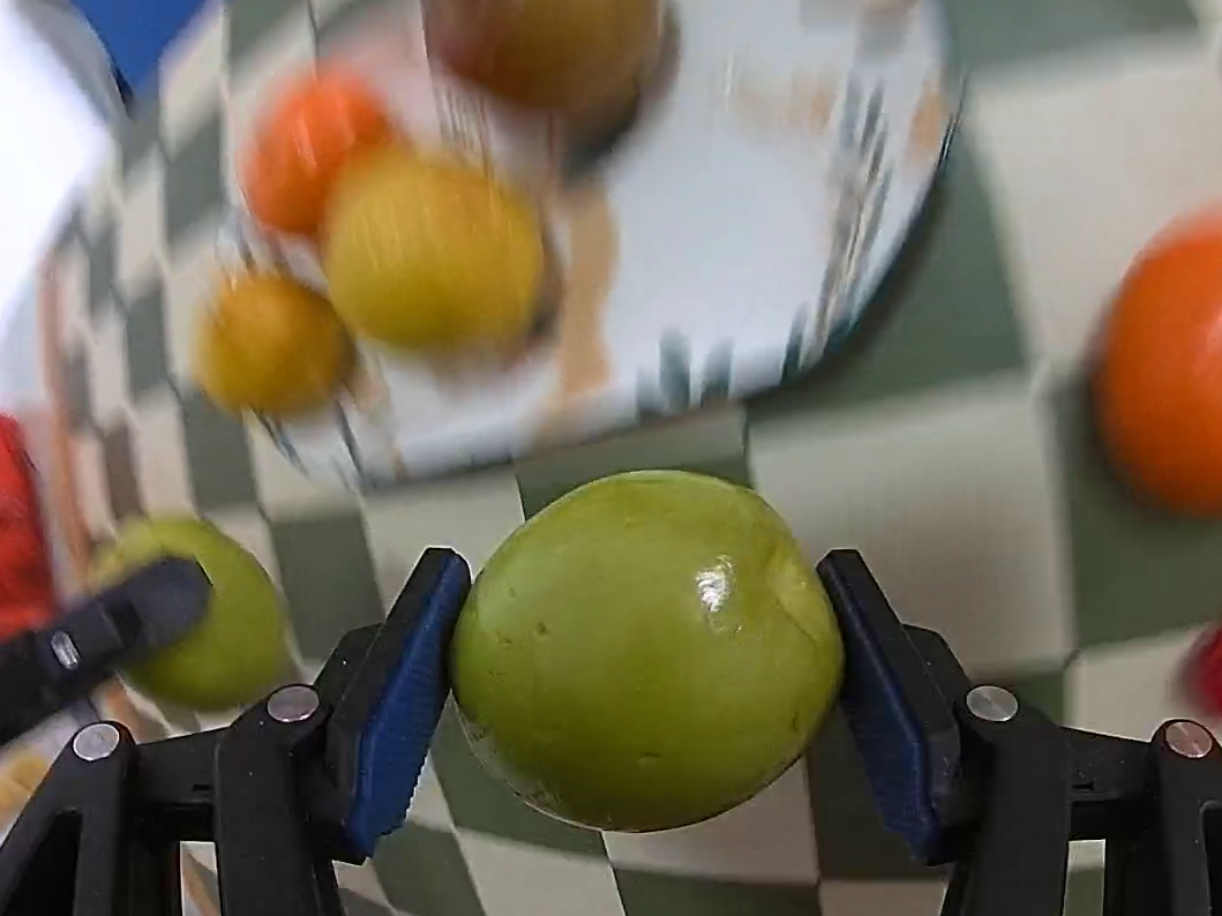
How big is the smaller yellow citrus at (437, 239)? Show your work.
True size: about 5.0 cm
Edges: (417, 350), (452, 157)
Size in pixels = sqrt((452 - 417)^2 + (350 - 157)^2) = 196 px
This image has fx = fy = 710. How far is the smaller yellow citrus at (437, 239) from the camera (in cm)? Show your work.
Depth = focal length * true size / size in pixels = 710 * 5.0 / 196 = 18.1 cm
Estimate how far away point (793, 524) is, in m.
0.185
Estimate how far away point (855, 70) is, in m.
0.159
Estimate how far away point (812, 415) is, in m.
0.182
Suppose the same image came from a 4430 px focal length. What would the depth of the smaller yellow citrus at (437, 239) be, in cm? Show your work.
Depth = focal length * true size / size in pixels = 4430 * 5.0 / 196 = 113.0 cm
